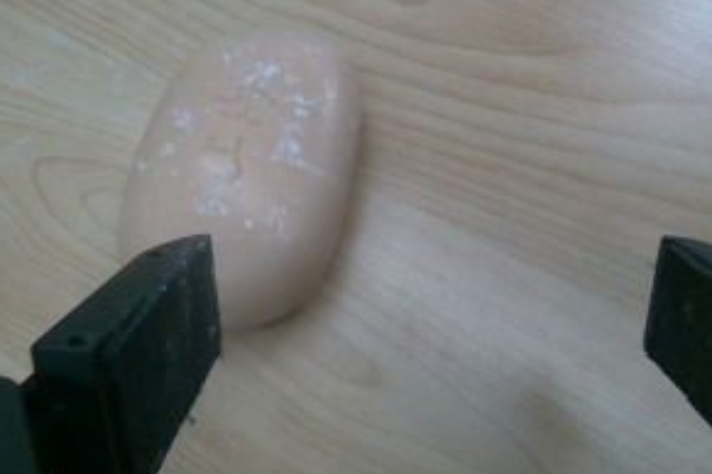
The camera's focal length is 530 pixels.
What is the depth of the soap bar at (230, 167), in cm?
13.7
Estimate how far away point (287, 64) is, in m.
0.14
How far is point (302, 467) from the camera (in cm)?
12.4
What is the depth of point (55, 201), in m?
0.16
